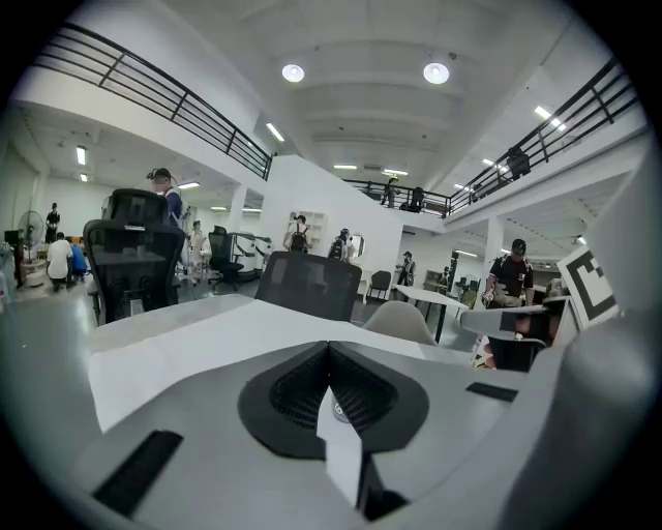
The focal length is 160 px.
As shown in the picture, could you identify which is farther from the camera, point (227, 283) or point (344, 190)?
point (344, 190)

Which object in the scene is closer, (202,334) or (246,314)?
(202,334)

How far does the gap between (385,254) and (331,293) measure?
3.115 meters

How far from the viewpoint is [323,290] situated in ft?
2.121

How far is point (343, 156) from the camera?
652.2 cm

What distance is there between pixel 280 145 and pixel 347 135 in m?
2.662

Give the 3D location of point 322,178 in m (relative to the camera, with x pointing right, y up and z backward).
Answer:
(-0.176, 2.191, -3.604)

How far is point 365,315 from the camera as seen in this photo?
104.47 inches

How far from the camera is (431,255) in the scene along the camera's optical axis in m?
4.753

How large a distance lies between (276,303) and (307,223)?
320.8 centimetres

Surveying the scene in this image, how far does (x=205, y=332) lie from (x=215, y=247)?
2.721 metres

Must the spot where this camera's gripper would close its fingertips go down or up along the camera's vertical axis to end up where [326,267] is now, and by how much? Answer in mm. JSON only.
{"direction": "up", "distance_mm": 46}

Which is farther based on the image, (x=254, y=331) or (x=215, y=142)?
(x=215, y=142)

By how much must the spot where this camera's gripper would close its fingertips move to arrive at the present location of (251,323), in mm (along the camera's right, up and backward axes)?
(-262, -137, -356)

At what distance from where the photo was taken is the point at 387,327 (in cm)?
76.5

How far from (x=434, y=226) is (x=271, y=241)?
4.683 m

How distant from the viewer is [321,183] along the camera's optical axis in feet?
11.850

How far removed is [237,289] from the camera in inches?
102.87

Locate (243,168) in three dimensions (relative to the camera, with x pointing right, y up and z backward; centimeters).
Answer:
(-207.4, 237.1, -313.7)

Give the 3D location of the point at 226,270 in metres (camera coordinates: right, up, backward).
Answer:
(-1.904, -0.089, -2.573)

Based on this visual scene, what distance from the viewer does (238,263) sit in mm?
2811

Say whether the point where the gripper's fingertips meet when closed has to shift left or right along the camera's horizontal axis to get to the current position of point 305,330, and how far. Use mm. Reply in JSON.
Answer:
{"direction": "left", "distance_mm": 85}

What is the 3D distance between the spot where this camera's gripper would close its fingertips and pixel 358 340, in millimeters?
427

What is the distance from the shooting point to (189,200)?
175.24 inches

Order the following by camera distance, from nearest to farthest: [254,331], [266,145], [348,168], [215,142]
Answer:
[254,331]
[215,142]
[266,145]
[348,168]

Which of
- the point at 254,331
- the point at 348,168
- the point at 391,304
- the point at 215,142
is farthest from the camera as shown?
the point at 348,168

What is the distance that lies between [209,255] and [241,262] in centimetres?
65.0
